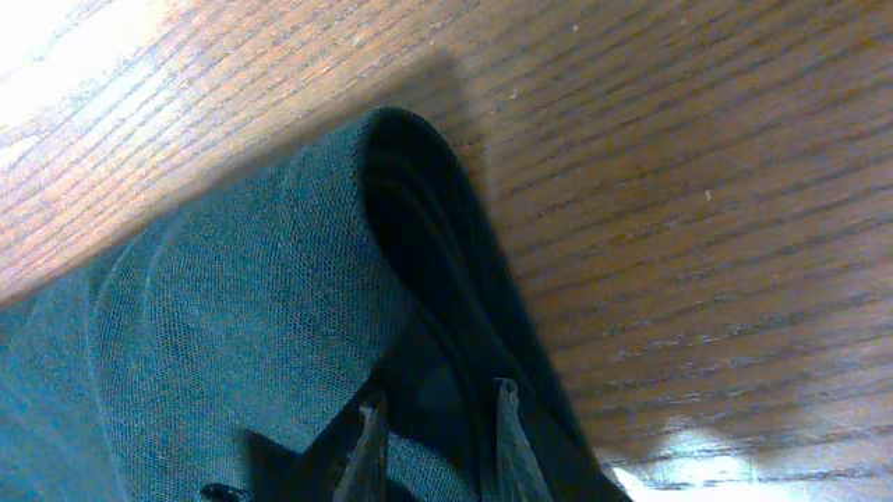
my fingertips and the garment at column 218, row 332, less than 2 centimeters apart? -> no
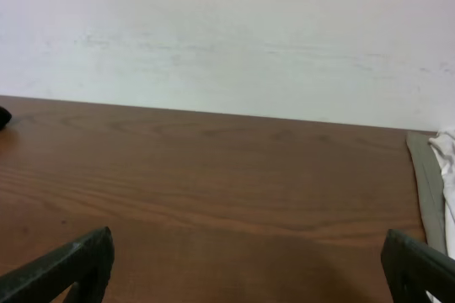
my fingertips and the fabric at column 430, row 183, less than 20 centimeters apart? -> no
